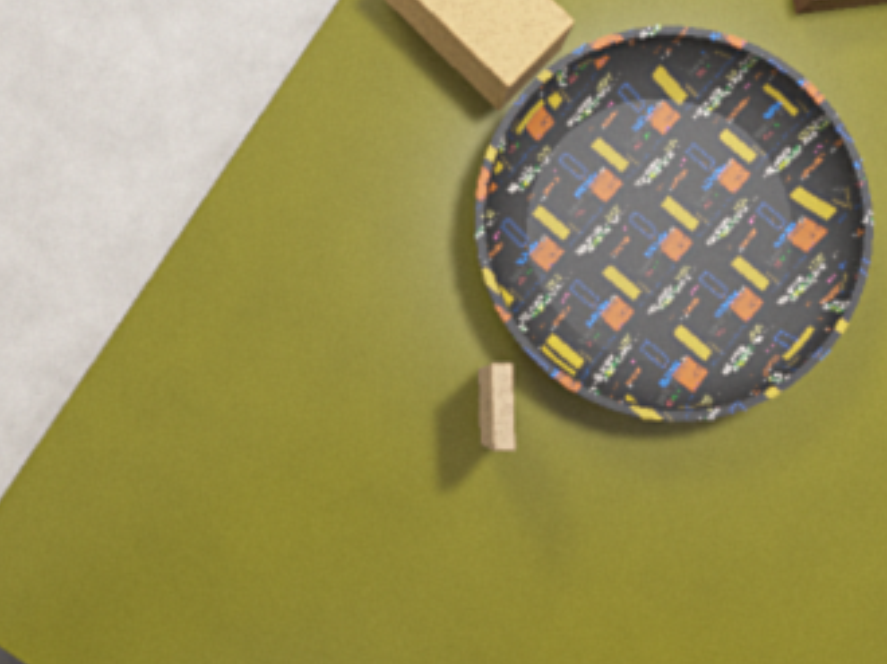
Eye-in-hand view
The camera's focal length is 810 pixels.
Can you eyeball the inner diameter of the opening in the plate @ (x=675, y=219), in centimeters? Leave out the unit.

21.3

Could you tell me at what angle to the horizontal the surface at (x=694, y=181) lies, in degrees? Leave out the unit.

0

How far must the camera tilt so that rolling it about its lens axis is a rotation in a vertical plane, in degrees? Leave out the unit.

85

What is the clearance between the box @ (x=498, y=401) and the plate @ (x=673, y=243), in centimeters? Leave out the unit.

1.5

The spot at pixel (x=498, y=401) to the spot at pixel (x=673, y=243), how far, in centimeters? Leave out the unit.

15.6

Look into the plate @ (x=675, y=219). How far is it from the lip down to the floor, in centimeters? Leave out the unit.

2.6

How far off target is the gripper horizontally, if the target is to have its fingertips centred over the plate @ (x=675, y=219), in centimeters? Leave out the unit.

21.4

